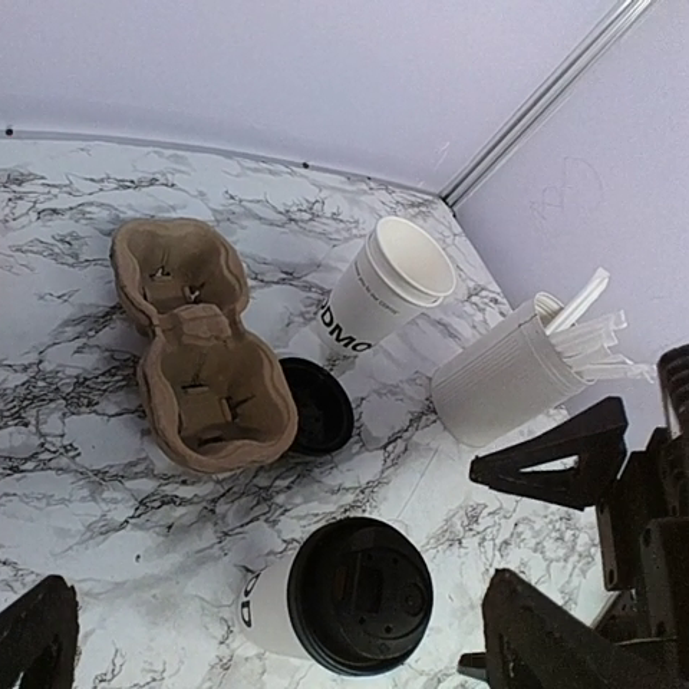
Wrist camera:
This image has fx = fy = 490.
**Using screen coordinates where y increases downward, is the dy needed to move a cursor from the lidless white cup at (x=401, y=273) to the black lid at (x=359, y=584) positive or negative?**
positive

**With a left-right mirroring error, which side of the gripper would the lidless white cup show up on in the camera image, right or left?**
left

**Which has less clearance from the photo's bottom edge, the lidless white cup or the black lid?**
the black lid

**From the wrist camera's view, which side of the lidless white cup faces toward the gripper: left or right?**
left

